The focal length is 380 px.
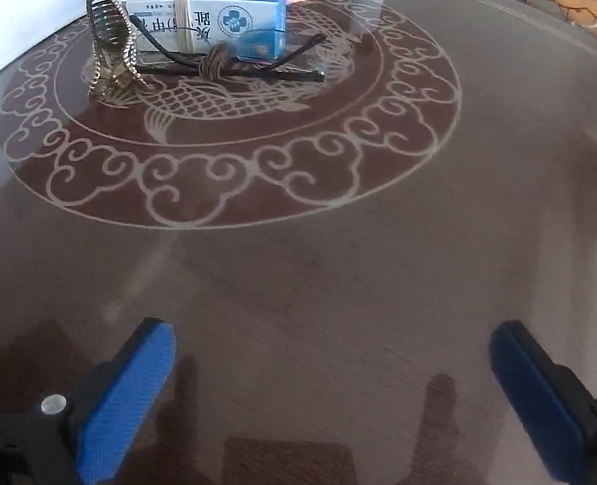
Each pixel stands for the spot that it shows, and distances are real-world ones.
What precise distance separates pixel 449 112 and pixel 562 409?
19.5 centimetres

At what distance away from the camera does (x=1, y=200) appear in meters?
0.165

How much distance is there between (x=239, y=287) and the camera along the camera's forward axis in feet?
0.481

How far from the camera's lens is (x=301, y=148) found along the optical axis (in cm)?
19.0

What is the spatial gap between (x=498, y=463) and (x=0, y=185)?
27.4 cm

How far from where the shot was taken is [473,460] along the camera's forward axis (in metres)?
0.109

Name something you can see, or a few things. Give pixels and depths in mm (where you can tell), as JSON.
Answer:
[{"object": "brown cord", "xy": [248, 68]}, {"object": "blue-and-white box", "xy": [211, 24], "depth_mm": 216}, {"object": "beaded gold hair clip", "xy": [111, 40], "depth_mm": 186}]

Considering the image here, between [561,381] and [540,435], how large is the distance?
14 mm

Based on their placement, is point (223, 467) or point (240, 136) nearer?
point (223, 467)

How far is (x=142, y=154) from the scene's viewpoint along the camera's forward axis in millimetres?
185

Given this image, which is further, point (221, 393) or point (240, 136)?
point (240, 136)

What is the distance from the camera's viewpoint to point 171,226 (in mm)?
161

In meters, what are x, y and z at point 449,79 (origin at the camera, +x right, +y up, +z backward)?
(0.105, 0.114, -0.238)

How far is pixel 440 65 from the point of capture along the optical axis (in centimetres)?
24.9

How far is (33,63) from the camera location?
0.246 m

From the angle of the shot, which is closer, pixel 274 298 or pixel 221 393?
pixel 221 393

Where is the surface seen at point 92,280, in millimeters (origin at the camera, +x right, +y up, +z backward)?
(-87, -17, -144)

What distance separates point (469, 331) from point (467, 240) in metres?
0.045
